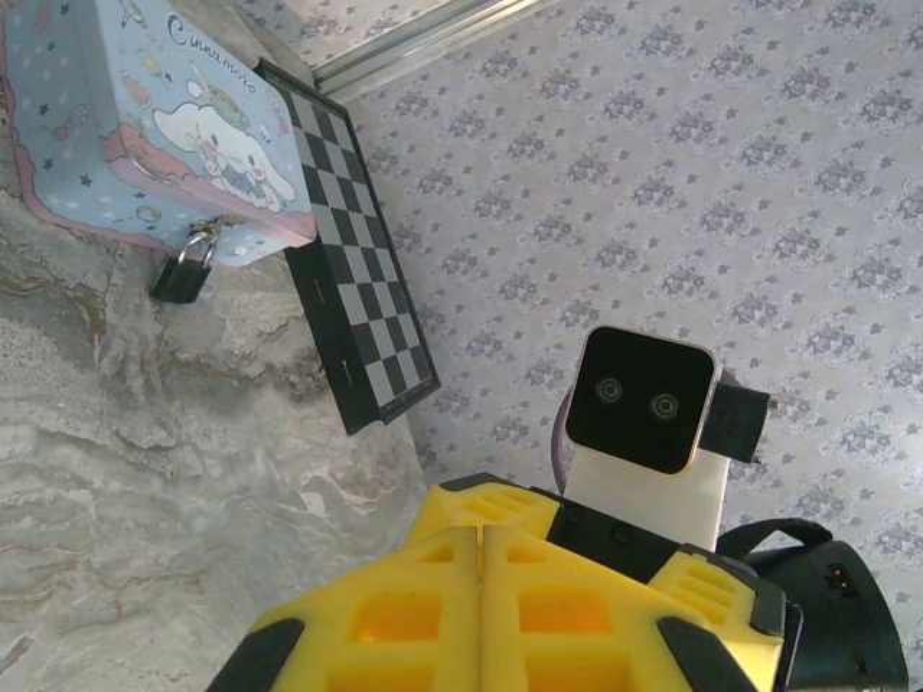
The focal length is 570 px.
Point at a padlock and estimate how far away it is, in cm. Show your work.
Location: (180, 281)
Edge pixels: (170, 302), (210, 230)
Apparent size = sqrt((210 - 170)^2 + (302 - 230)^2) = 82 px
Real size: about 5.3 cm
Distance from the camera = focal length * real size / apparent size = 570 * 5.3 / 82 = 36.8 cm
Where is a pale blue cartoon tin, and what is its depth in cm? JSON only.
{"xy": [149, 133], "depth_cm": 29.4}
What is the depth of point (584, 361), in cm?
18.9
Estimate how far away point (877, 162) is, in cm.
62.3
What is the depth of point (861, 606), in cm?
20.4
